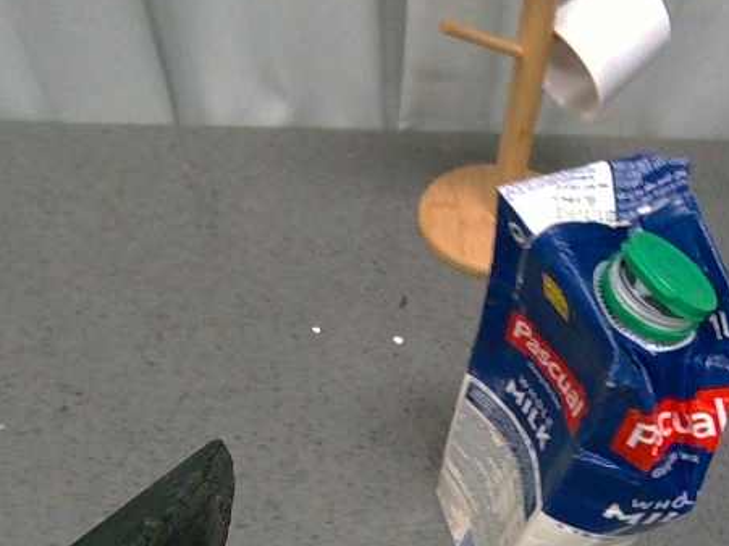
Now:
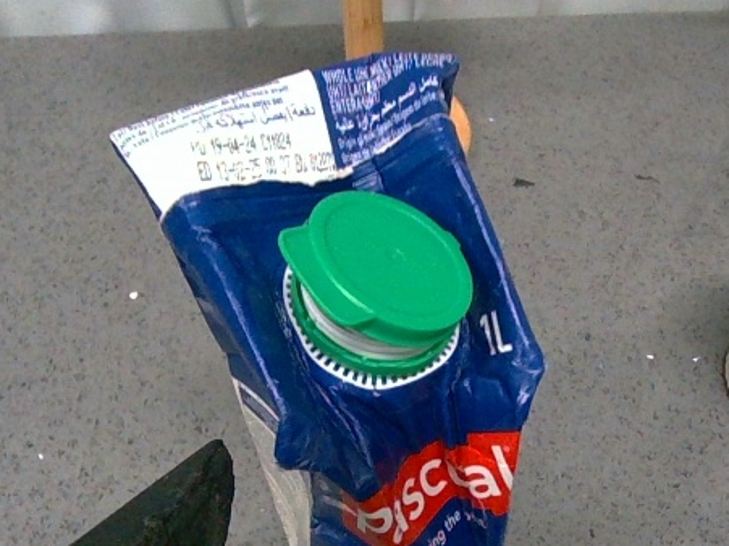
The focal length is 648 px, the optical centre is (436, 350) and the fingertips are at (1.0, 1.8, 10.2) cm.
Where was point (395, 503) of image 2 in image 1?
[656, 426]
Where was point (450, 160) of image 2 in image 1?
[696, 219]
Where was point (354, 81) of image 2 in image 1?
[628, 170]
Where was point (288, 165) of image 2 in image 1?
[595, 215]
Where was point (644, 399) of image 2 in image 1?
out of view
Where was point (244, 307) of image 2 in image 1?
[588, 290]
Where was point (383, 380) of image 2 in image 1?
[658, 345]
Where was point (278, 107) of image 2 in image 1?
[591, 181]
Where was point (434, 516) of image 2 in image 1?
[665, 449]
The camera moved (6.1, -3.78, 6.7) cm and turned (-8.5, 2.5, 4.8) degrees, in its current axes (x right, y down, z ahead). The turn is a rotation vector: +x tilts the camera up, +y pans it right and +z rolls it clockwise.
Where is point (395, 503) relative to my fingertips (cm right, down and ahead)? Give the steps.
In image 1: (656, 426)
Lens distortion: small
Without the rotation = (656, 426) rotated by (8.5, -2.5, -4.8) degrees = (626, 312)
Parallax in x = 626 − 395 = 231 px
Pixels from centre = 626 − 436 = 190 px
Depth = (focal length × move right − pixels from centre × move ahead) / parallax = (648 × 6.1 − 190 × 6.7) / 231 = (3952.8 − 1273) / 231 = 2679.8 / 231 = 11.6 cm
Right of the camera = (x − centre x) × depth / focal length = (395 − 436) × 11.6 / 648 = -0.7 cm
Down from the camera = (y − centre y) × depth / focal length = (503 − 350) × 11.6 / 648 = 2.7 cm
From the fingertips = (right, down, depth) − fingertips = (-0.7, 2.7, 11.6) − (1.0, 1.8, 10.2) = (-1.7, 0.9, 1.4) cm
Between the fingers? maybe
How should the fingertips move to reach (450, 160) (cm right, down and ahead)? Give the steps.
In image 1: (696, 219)
Lens distortion: small
Without the rotation = (696, 219) rotated by (8.5, -2.5, -4.8) degrees = (658, 97)
Parallax in x = 658 − 450 = 208 px
Pixels from centre = 658 − 436 = 222 px
Depth = (focal length × move right − pixels from centre × move ahead) / parallax = (648 × 6.1 − 222 × 6.7) / 208 = (3952.8 − 1487.4) / 208 = 2465.4 / 208 = 11.9 cm
Right of the camera = (x − centre x) × depth / focal length = (450 − 436) × 11.9 / 648 = 0.3 cm
Down from the camera = (y − centre y) × depth / focal length = (160 − 350) × 11.9 / 648 = -3.5 cm
From the fingertips = (right, down, depth) − fingertips = (0.3, -3.5, 11.9) − (1.0, 1.8, 10.2) = (-0.7, -5.3, 1.7) cm
Between the fingers? no
